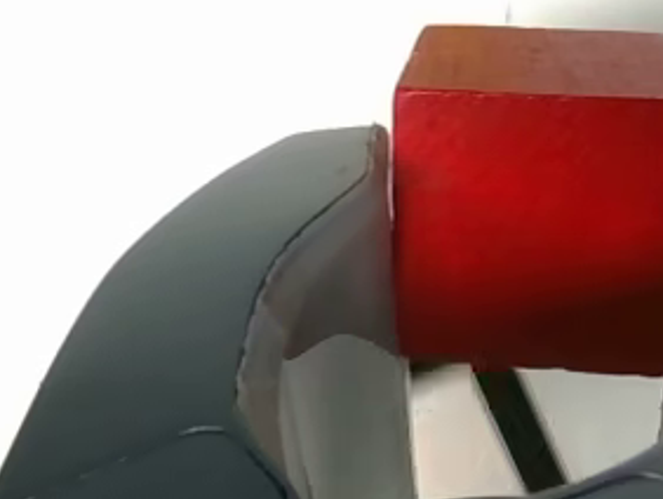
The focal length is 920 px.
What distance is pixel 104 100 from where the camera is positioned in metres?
0.320

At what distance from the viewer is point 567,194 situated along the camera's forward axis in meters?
0.110

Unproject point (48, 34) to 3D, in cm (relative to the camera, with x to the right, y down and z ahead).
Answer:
(-9.5, -7.3, 31.3)

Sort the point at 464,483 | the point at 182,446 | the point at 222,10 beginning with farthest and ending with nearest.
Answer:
the point at 464,483, the point at 222,10, the point at 182,446

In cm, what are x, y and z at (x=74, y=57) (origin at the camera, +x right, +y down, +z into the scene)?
(-8.7, -6.5, 31.5)

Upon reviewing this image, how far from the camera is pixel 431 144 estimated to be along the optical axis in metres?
0.112

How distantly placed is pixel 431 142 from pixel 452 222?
0.035 ft

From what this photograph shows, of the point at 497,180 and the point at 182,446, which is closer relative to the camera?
the point at 182,446

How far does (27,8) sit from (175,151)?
0.222ft

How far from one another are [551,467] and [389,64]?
0.557 feet

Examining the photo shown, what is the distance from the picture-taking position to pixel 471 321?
11.9 centimetres

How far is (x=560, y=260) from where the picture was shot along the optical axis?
11.3 centimetres

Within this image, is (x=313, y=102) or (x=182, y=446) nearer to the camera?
(x=182, y=446)

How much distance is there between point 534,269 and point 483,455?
0.259 metres

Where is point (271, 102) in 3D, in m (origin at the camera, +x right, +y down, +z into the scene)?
(-0.020, -0.051, 0.317)

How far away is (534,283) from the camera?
0.115m

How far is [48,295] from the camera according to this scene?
1.131 ft

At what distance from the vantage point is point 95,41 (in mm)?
313

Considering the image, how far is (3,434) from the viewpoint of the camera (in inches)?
14.36

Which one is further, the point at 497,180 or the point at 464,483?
the point at 464,483

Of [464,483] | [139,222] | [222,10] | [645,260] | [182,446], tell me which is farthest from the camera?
[464,483]

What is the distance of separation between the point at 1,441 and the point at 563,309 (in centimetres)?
30.3
